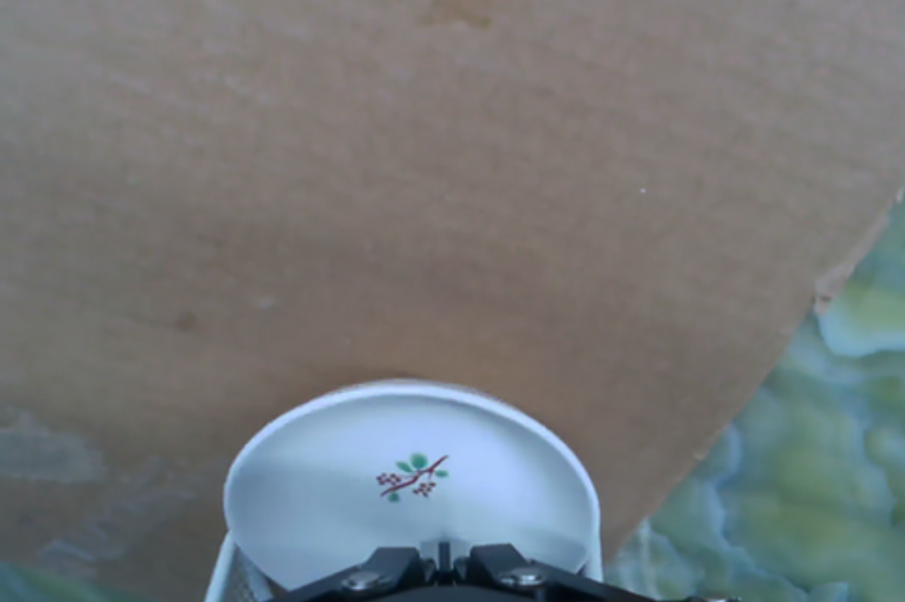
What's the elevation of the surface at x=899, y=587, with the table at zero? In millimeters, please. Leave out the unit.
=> 0
